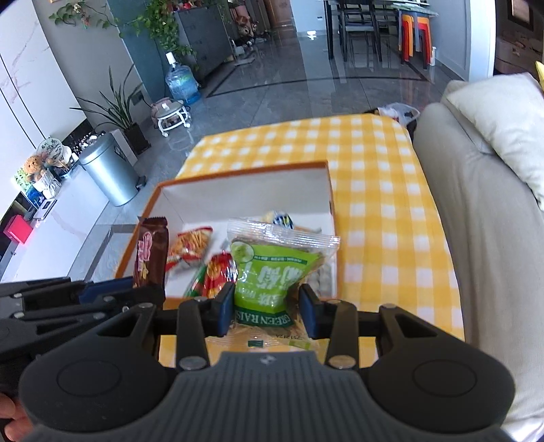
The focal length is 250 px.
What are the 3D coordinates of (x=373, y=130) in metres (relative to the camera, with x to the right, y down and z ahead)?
(0.260, -0.247, 0.566)

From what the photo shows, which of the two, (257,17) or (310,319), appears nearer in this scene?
(310,319)

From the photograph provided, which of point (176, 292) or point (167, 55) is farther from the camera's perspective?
point (167, 55)

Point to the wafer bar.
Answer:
[150, 253]

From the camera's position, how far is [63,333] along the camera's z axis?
0.251ft

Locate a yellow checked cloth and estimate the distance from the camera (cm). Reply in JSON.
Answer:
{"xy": [374, 190], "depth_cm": 44.7}

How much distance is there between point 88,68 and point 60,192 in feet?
3.420

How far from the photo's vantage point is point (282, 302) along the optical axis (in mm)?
126

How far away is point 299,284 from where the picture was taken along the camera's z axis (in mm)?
132

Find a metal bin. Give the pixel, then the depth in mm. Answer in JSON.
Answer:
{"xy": [109, 173], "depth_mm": 1206}

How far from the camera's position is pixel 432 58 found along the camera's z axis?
1781 mm

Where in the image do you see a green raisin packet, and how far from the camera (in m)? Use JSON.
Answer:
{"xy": [272, 275], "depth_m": 0.128}

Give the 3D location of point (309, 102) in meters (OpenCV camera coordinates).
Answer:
(0.292, -0.909, 1.651)

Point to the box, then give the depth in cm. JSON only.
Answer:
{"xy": [323, 167], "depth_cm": 36.3}

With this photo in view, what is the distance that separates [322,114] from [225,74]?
5.952ft

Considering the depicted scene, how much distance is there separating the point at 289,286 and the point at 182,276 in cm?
33.0

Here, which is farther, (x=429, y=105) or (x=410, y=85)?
(x=410, y=85)

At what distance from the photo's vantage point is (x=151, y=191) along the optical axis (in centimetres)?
136.4

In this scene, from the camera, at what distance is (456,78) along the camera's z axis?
1.526 metres

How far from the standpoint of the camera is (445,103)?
2.050 feet

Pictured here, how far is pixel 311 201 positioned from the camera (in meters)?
0.418

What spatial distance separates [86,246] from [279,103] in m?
1.632
